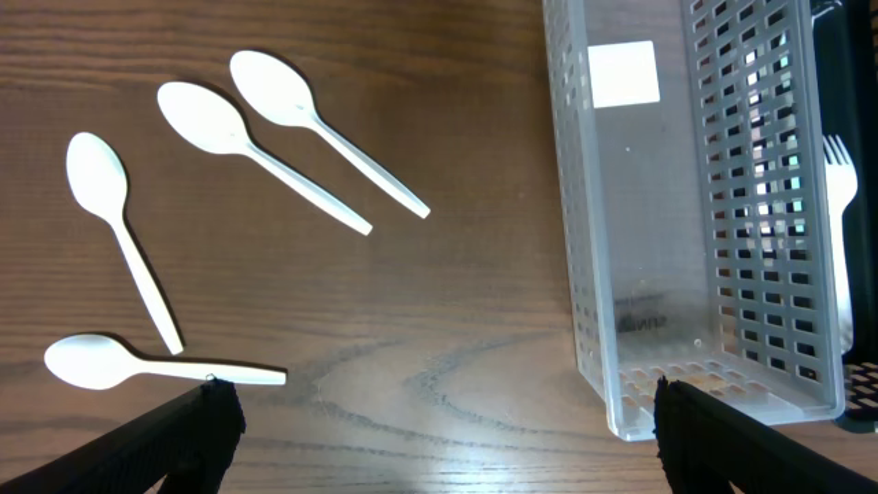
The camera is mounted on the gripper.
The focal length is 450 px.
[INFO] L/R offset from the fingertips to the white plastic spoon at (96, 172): left 24.1 centimeters
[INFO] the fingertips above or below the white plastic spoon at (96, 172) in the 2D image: below
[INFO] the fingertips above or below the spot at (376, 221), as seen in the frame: below
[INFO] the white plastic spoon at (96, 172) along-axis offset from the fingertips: 22.9 centimeters
